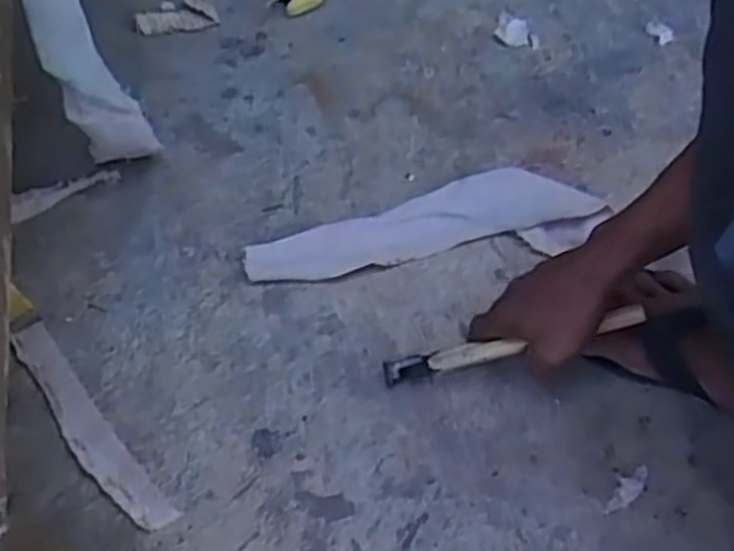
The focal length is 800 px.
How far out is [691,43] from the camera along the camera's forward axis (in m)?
0.916

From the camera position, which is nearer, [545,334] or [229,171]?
[545,334]

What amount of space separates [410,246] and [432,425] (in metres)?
0.181

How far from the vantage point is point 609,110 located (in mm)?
868

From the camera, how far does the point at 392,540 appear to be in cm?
62.6

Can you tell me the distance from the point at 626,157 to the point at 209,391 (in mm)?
486

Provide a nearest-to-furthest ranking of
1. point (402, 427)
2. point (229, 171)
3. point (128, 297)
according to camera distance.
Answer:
point (402, 427), point (128, 297), point (229, 171)

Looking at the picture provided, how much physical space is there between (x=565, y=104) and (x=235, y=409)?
48.8cm

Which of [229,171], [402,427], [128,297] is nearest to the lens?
[402,427]

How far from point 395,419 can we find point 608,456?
0.181 m

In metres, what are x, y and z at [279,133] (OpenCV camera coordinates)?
(-0.095, -0.154, 0.872)

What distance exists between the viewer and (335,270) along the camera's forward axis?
0.759 meters

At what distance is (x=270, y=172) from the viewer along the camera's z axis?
846 mm

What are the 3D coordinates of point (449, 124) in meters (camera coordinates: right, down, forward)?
(0.090, -0.164, 0.870)

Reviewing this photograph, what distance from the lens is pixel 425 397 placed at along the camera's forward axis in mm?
688

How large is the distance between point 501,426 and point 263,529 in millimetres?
215

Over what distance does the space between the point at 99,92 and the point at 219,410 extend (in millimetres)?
305

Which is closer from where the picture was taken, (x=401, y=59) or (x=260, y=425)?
(x=260, y=425)

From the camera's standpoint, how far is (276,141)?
866mm

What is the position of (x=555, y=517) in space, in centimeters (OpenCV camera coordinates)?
(15.1, 19.4, 63.0)

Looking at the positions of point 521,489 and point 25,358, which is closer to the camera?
point 521,489

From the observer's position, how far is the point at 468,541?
24.53 inches

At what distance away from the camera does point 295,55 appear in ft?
3.087
